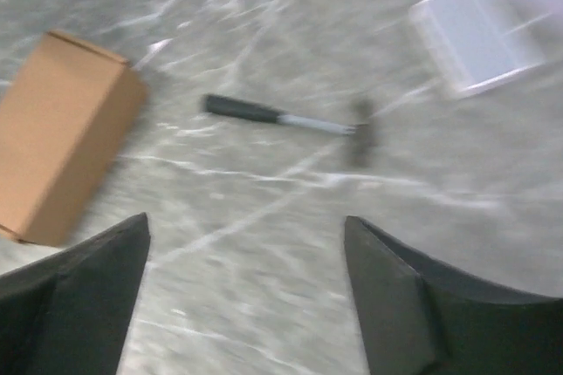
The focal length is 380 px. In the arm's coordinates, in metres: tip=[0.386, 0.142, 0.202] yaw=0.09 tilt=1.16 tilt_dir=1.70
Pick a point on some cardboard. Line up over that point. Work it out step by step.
Cardboard: at (21, 184)
Where the gripper would land: (275, 260)
Offset right in the image: about -0.212 m
Offset up in the image: about 0.060 m
Image right, in the arm's axes = (cos(yaw), sin(yaw)) = (cos(0.09), sin(0.09)) = (0.996, 0.090)
Image up, in the arm's axes = (-sin(yaw), cos(yaw)) = (-0.090, 0.996)
Move = offset right * image right + offset up * image up = -0.212 * (0.996, 0.090) + 0.060 * (-0.090, 0.996) = (-0.217, 0.041) m
New position = tip + move = (0.386, 0.142) + (-0.217, 0.041) = (0.169, 0.183) m
Distance to move = sqrt((-0.217)^2 + 0.041^2) = 0.221 m
Lined up to begin with (within 0.02 m)? 0.221 >= 0.02, so no
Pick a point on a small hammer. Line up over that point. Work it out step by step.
Small hammer: at (222, 105)
Where the gripper would land: (275, 260)
Offset right in the image: about -0.049 m
Offset up in the image: about 0.147 m
Image right, in the arm's axes = (cos(yaw), sin(yaw)) = (cos(0.09), sin(0.09)) = (0.996, 0.090)
Image up, in the arm's axes = (-sin(yaw), cos(yaw)) = (-0.090, 0.996)
Move = offset right * image right + offset up * image up = -0.049 * (0.996, 0.090) + 0.147 * (-0.090, 0.996) = (-0.062, 0.142) m
New position = tip + move = (0.386, 0.142) + (-0.062, 0.142) = (0.324, 0.284) m
Distance to move = sqrt((-0.062)^2 + 0.142^2) = 0.155 m
Lined up to begin with (within 0.02 m)? 0.155 >= 0.02, so no
